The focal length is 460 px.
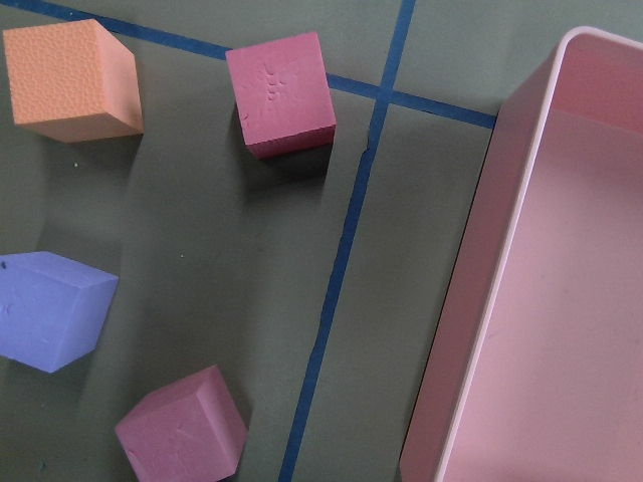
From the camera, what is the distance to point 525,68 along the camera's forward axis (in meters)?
0.353

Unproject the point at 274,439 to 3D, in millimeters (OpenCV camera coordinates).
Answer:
(-37, 155, 360)

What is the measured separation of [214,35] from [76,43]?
0.325 feet

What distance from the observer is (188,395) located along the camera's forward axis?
0.304m

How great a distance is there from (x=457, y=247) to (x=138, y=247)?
0.245 m

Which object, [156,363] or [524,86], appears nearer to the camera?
[524,86]

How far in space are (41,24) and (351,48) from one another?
236 mm

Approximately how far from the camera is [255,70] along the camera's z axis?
296 mm

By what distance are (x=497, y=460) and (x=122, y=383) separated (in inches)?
11.68

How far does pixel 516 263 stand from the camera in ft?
1.166

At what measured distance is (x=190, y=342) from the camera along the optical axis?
35.8 centimetres

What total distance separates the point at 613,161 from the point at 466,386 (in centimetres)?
22.3

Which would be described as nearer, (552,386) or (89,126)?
(89,126)

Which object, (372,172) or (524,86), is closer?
(524,86)

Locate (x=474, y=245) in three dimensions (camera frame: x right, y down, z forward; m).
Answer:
(0.103, 0.004, 0.315)

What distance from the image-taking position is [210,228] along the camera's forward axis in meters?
0.355

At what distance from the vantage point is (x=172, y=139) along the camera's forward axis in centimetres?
35.3

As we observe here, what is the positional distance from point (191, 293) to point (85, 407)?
121mm

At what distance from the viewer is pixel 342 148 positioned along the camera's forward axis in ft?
1.161

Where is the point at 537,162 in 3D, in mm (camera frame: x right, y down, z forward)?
(163, -59, 354)

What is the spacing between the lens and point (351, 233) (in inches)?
14.00
